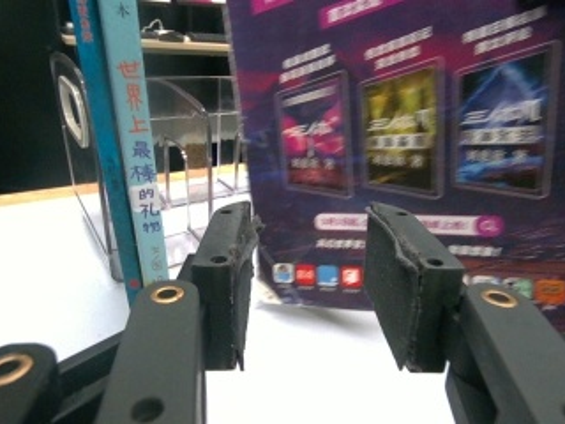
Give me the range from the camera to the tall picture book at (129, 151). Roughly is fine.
5in from the camera.
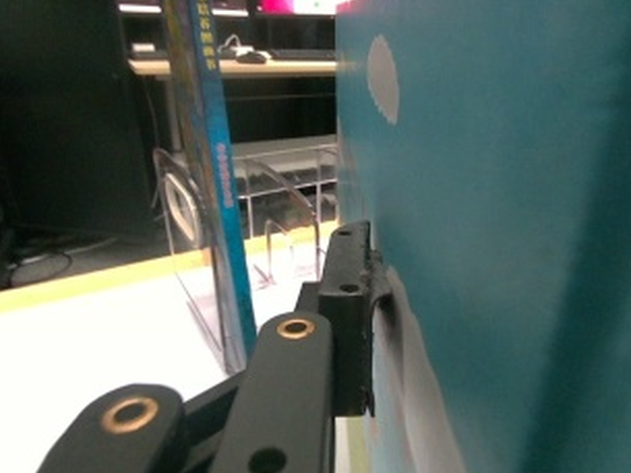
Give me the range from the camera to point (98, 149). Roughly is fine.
65in from the camera.
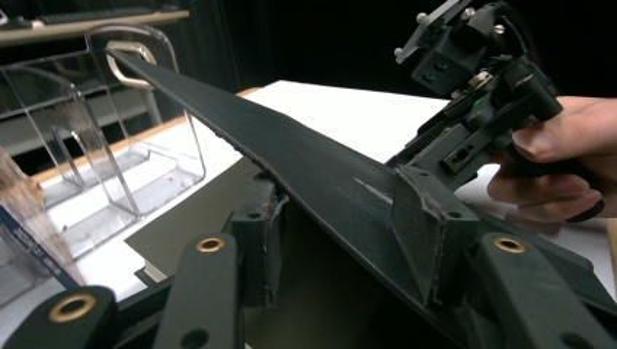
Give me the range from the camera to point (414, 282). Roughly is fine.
3in from the camera.
